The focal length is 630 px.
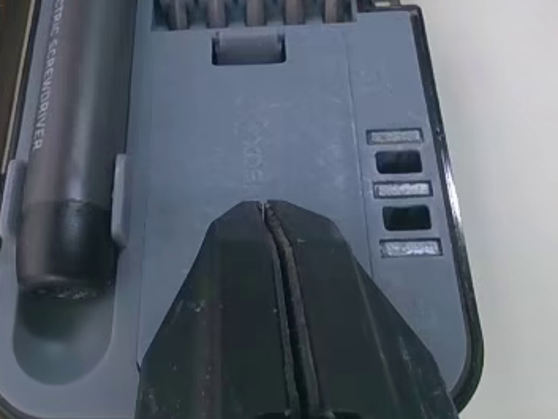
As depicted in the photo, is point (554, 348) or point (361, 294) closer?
point (361, 294)

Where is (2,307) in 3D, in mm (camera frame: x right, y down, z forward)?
(-47, 17, 102)

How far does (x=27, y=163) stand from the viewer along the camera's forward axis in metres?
0.10

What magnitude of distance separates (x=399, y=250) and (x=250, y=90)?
40 mm

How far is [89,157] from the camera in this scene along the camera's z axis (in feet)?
0.33

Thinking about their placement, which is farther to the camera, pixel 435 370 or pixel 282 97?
pixel 282 97

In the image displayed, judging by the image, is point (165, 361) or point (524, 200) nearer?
point (165, 361)

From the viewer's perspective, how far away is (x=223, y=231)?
0.09 meters

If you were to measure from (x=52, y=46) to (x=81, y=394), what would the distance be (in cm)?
6.2

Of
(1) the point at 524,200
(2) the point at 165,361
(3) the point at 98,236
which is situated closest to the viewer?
(2) the point at 165,361

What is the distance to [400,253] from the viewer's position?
0.349 ft

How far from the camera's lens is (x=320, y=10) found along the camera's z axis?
0.426ft

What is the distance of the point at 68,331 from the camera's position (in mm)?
102

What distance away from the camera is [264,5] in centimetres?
12.8

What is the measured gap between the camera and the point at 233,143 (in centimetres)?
11.3

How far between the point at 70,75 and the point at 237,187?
0.04 m

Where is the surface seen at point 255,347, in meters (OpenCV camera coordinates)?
(-0.002, 0.014, 0.063)

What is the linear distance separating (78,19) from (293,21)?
0.04 m

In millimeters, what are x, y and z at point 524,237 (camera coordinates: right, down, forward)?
(47, 5, 126)

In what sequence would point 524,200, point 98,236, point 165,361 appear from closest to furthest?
point 165,361 → point 98,236 → point 524,200

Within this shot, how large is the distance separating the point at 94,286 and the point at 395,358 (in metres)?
0.05

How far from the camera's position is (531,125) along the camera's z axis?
135 millimetres
